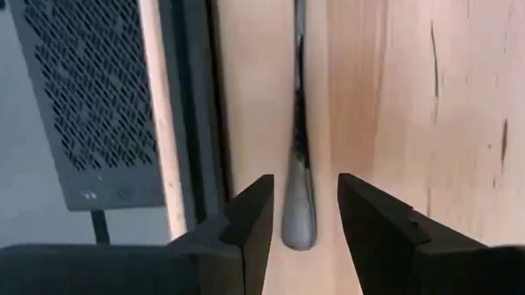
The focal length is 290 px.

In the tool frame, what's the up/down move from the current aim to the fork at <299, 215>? Should be 0.031 m down.
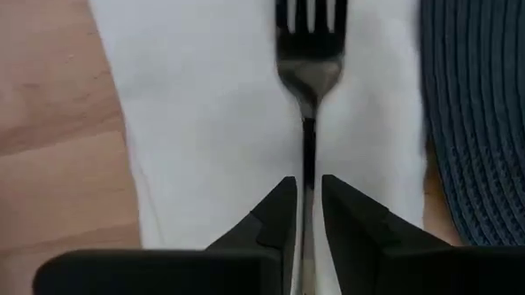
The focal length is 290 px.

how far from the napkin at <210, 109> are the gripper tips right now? About 0.052 m straight-line.
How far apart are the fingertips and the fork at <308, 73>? 0.046 m in a straight line.
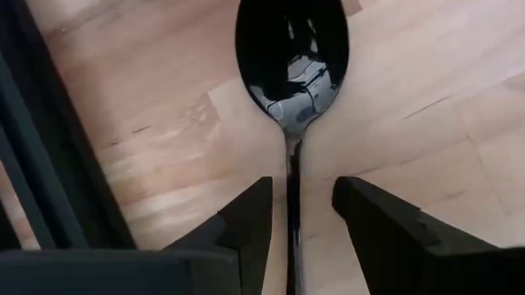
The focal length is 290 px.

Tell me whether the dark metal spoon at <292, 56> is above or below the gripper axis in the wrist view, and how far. A correction of 0.047 m up.
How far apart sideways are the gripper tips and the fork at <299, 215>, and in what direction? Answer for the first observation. It's 0.002 m to the left.
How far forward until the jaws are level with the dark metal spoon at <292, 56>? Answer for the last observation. 0.011 m.
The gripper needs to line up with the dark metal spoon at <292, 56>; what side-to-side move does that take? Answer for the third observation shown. 0.007 m to the left, approximately.
